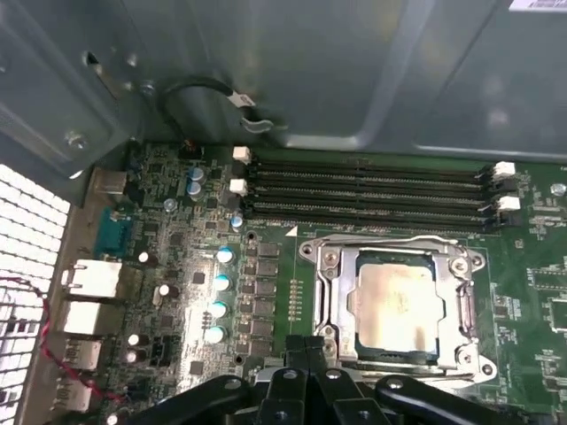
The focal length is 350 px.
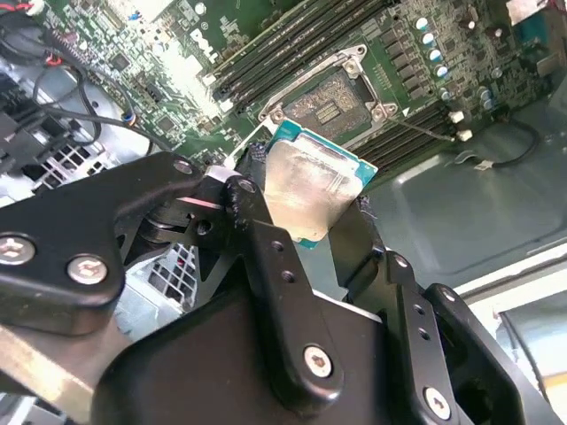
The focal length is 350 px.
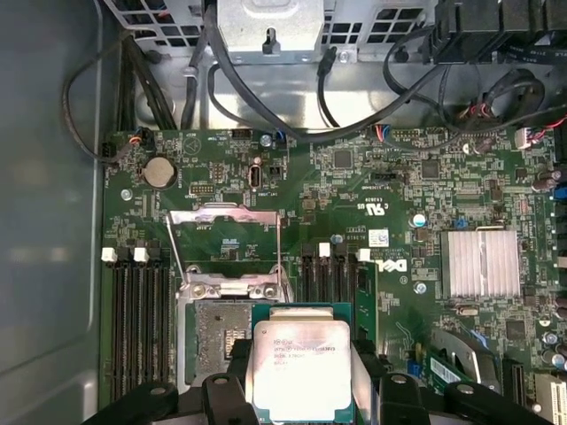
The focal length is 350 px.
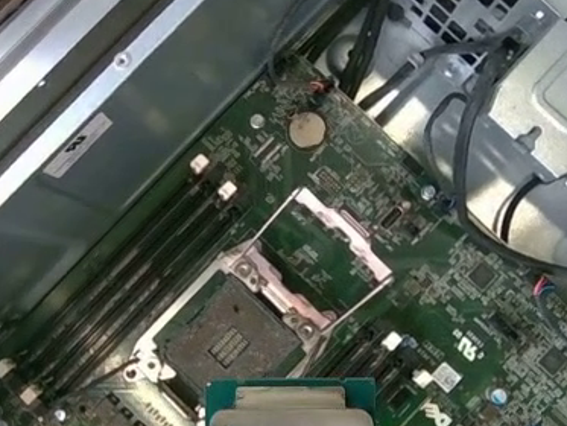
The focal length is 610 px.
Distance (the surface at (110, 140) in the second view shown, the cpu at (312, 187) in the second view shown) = 0.264 metres
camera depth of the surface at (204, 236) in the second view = 0.107 metres
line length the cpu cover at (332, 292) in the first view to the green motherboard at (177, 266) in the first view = 0.087 metres
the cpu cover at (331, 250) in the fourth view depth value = 0.328 metres
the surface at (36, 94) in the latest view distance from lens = 0.181 metres
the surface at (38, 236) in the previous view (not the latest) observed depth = 0.179 metres
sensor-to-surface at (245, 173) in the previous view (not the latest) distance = 0.237 metres
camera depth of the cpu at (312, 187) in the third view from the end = 0.146 metres
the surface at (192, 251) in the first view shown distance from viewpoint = 0.199 metres
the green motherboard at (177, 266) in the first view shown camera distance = 0.196 metres
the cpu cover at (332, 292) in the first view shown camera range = 0.185 metres
